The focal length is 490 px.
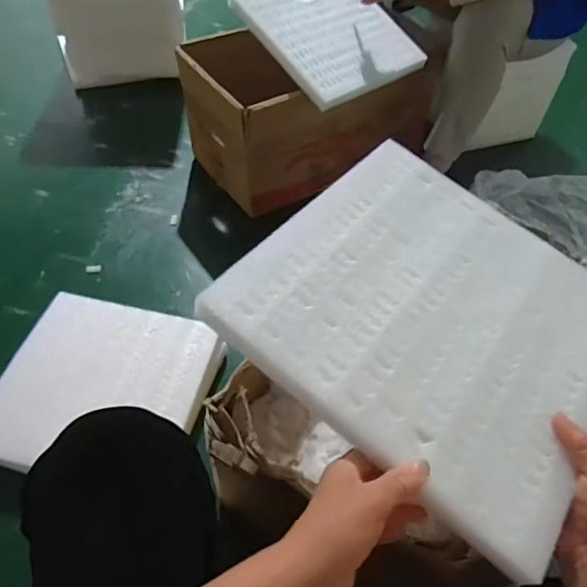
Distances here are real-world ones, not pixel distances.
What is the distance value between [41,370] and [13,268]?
1.106 feet

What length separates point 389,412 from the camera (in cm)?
40.0

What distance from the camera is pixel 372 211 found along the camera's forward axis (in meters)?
0.521

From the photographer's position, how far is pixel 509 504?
37.7cm

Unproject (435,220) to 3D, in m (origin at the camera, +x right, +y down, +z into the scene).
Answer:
(0.158, -0.081, 0.534)

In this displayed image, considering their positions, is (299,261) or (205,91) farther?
(205,91)

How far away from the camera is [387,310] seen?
1.493 ft

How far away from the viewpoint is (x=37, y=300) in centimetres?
105.8

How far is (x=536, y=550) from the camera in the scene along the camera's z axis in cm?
36.1

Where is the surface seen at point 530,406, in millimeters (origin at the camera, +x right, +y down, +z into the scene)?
(213, 102, 428)

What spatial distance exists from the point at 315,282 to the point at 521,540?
26.6cm

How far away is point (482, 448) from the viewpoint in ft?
1.301

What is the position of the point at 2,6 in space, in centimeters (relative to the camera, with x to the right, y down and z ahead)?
(-106.6, -105.4, 183.8)

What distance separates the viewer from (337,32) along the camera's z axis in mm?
1096

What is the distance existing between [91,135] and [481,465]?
141.6cm

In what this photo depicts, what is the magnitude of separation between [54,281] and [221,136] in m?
0.497

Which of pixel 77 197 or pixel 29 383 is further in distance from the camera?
pixel 77 197

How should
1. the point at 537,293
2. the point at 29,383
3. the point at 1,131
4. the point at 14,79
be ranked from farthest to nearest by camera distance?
1. the point at 14,79
2. the point at 1,131
3. the point at 29,383
4. the point at 537,293

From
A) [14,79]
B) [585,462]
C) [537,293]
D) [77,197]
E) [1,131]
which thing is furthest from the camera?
[14,79]

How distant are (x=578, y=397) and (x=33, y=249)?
1120 mm

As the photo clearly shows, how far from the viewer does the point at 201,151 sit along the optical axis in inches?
51.79

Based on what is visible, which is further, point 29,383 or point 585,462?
point 29,383

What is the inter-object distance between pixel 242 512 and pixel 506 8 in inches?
43.32
